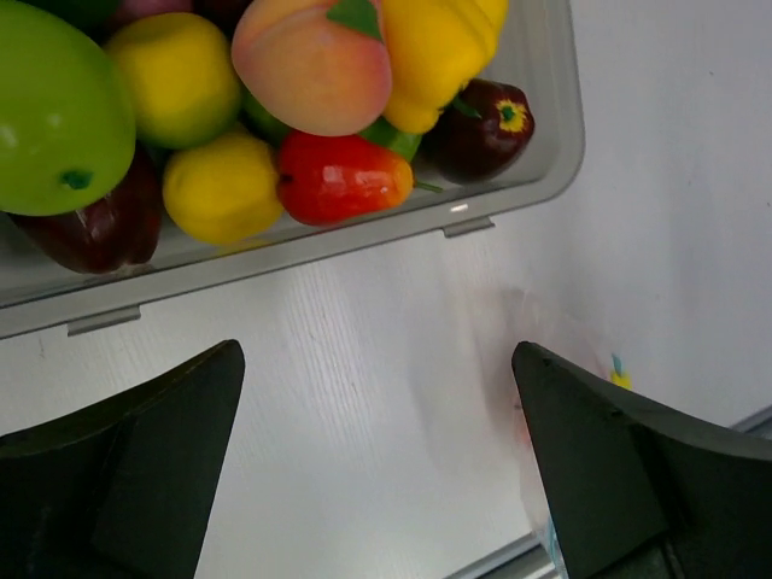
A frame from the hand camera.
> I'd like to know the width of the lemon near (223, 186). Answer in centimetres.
6.7
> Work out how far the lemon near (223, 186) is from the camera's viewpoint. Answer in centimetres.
26.8
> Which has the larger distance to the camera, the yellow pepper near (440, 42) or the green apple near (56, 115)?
yellow pepper
